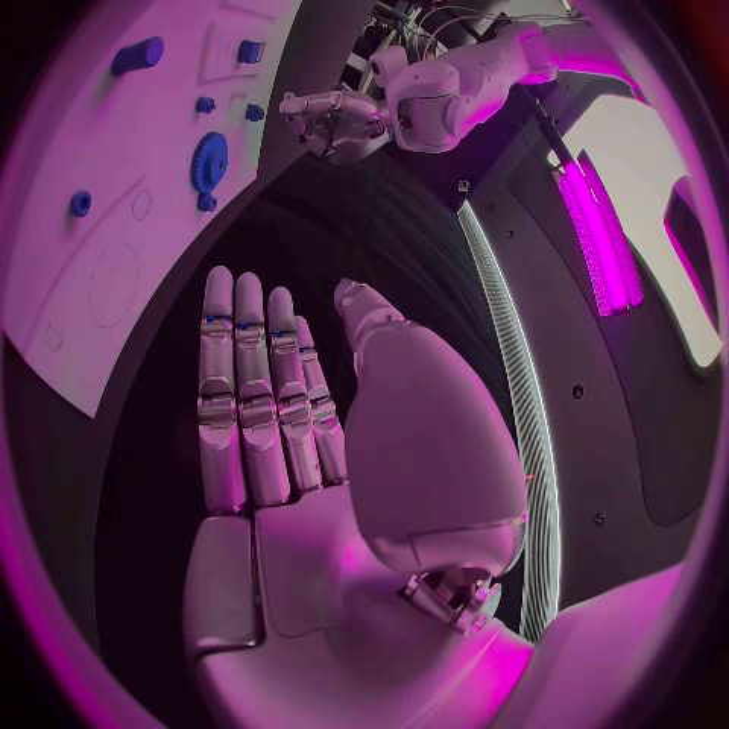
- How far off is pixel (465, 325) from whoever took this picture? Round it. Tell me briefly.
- Depth: 44 inches.
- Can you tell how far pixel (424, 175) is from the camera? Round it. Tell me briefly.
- Roughly 89 inches.
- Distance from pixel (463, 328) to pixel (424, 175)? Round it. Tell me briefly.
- Just about 89 inches.
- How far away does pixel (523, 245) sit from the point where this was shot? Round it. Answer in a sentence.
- Its depth is about 54 inches.
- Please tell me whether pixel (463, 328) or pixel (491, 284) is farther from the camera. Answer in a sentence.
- My answer is pixel (491, 284).
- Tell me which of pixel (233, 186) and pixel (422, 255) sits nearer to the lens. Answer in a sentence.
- Pixel (233, 186) is nearer the lens.
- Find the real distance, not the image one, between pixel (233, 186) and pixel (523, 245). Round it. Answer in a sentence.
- The distance is about 84 inches.
